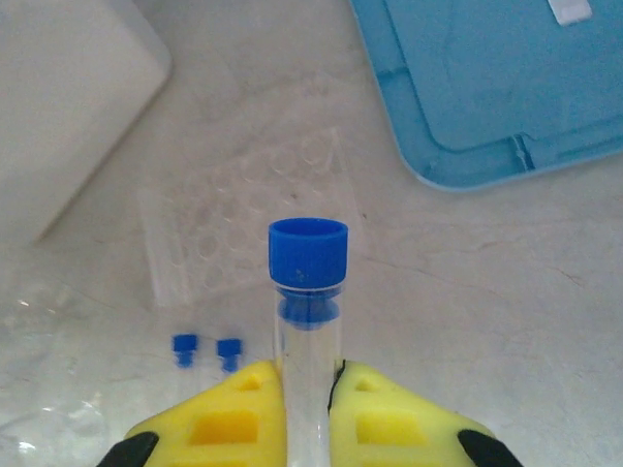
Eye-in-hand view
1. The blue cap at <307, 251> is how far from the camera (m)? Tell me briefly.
Roughly 0.073m from the viewpoint.
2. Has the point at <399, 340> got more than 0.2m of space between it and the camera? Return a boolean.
True
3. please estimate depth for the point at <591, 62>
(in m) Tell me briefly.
0.241m.
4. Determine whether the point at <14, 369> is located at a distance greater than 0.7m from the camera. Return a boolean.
False
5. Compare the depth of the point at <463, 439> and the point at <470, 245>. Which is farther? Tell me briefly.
Probably the point at <470, 245>.
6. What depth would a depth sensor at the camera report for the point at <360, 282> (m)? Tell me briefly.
Looks like 0.254m.
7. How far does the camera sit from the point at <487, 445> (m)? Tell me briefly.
About 0.059m from the camera.
